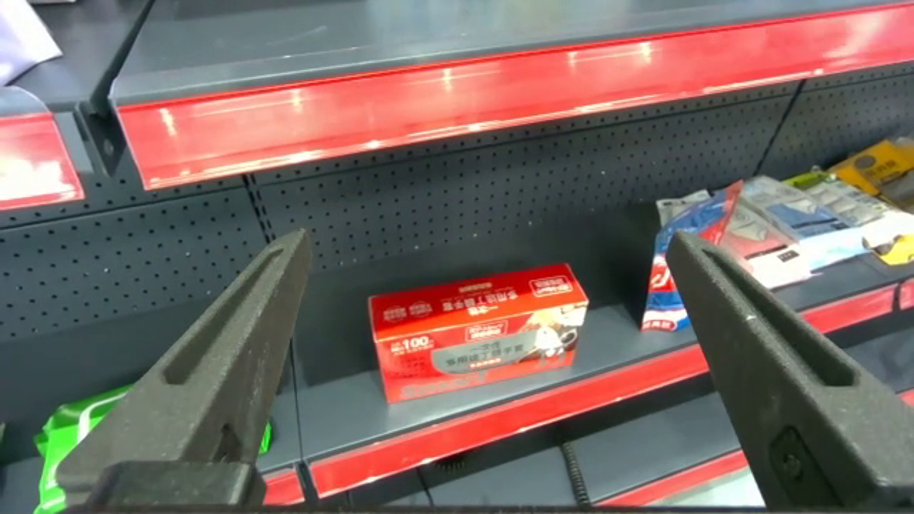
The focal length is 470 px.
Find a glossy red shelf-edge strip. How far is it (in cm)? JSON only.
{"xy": [202, 137], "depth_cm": 23.4}
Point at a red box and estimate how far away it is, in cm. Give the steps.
Pixel: (471, 333)
Edges: (377, 350), (584, 314)
Size in the image = √((584 - 377)² + (350 - 314)²) = 210 px
True size ≈ 23.6 cm
Depth = focal length × true size / size in the image = 470 × 23.6 / 210 = 52.8 cm
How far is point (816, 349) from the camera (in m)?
0.09
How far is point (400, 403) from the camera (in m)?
0.57
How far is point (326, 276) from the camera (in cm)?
75.2
